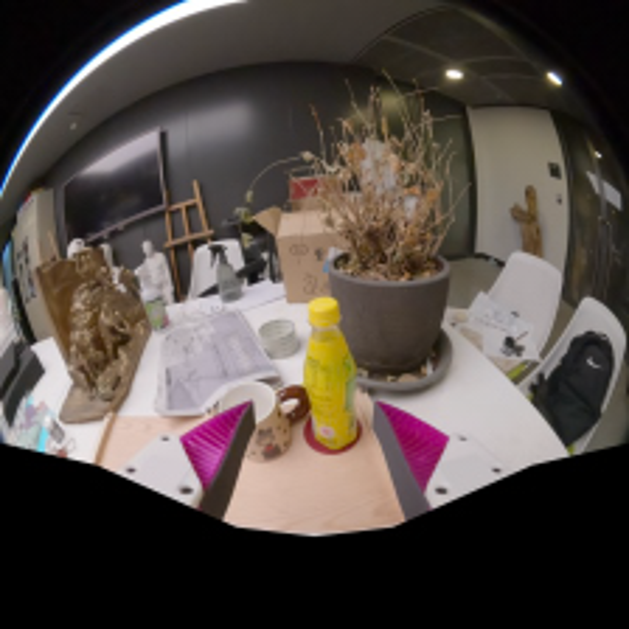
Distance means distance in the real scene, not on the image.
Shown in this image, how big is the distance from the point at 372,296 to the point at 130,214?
2492 mm

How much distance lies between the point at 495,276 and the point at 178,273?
384.2 centimetres

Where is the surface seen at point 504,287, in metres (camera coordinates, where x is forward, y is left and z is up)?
(1.012, -1.008, 0.138)

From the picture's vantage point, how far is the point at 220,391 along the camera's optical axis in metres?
0.427

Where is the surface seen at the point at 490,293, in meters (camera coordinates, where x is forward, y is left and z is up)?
(1.099, -0.967, 0.112)

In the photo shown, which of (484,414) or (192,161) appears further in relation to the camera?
(192,161)

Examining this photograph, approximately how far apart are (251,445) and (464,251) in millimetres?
4075

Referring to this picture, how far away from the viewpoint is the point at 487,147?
231.2 centimetres

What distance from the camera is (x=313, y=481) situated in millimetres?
281

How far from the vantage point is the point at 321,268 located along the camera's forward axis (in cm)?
70.5

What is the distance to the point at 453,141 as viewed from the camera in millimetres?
2444

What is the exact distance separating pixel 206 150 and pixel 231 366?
2.249m

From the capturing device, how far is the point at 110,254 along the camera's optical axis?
1812 mm

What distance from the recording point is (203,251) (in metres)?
1.588

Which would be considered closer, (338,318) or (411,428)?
(411,428)

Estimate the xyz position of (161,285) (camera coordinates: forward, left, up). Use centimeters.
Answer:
(191.8, 140.1, 26.2)

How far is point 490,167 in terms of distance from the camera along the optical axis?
2470 mm

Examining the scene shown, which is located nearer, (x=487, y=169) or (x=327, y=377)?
(x=327, y=377)

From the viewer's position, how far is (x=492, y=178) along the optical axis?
8.267ft

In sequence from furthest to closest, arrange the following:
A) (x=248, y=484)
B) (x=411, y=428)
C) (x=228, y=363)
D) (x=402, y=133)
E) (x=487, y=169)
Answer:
1. (x=487, y=169)
2. (x=402, y=133)
3. (x=228, y=363)
4. (x=248, y=484)
5. (x=411, y=428)

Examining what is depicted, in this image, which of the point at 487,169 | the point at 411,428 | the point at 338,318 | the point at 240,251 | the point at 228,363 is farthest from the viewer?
the point at 487,169

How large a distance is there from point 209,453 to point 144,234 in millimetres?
2611

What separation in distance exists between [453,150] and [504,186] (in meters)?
0.937
